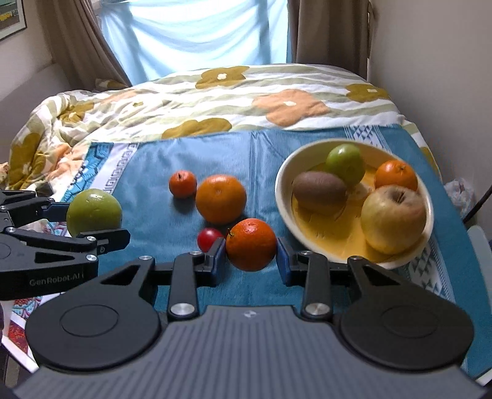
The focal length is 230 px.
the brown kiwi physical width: 6.2 cm
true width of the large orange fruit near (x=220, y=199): 5.6 cm
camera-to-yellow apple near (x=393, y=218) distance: 17.9 cm
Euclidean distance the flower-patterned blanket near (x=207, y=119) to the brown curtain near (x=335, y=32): 104.5 cm
